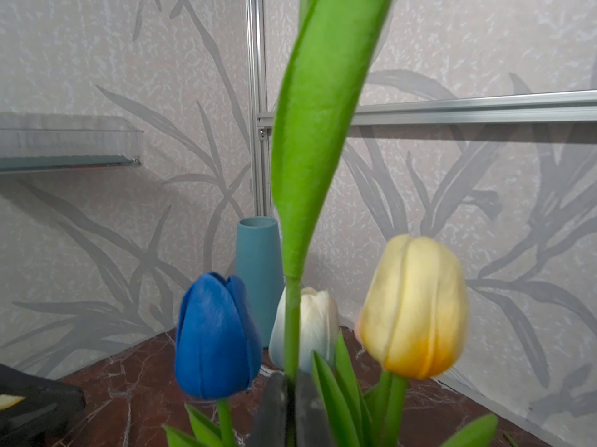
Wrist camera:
- What lateral offset separates the yellow tulip located at 414,309 from the gripper's fingertips?
- 0.039 m to the right
- In the image seen by the wrist camera, must the arm shift upward or downward to aim at the yellow tulip located at 414,309?
- up
